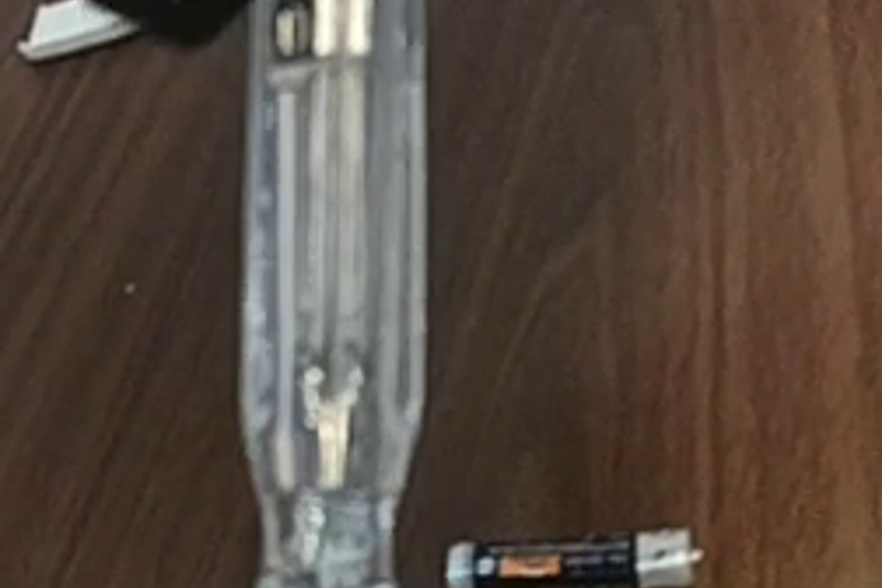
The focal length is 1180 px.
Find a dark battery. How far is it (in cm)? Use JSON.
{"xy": [495, 572], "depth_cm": 19.2}
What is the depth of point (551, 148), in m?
0.276
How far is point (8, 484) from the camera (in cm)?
25.2
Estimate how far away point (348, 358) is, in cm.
8.0
